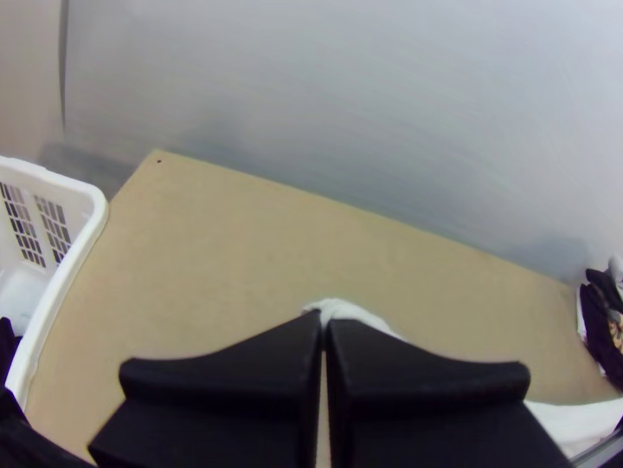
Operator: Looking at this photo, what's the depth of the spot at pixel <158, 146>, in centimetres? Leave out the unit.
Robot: 54.7
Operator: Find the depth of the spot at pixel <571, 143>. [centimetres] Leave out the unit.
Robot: 42.7
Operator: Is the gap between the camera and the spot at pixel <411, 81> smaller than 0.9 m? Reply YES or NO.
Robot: YES.
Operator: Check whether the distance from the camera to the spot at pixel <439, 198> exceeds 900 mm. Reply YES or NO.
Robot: NO.
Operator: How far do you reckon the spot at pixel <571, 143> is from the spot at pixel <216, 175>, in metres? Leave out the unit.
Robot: 0.691
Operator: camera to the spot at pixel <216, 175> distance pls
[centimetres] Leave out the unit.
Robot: 41.5
